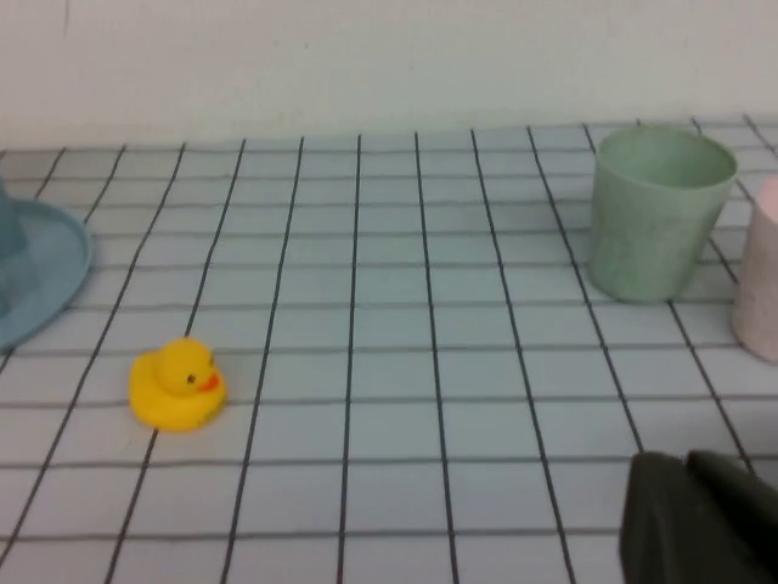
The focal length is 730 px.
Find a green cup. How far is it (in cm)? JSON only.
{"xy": [659, 213], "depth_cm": 37.4}
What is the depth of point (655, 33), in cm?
54.1
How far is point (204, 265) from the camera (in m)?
0.45
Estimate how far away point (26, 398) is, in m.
0.36
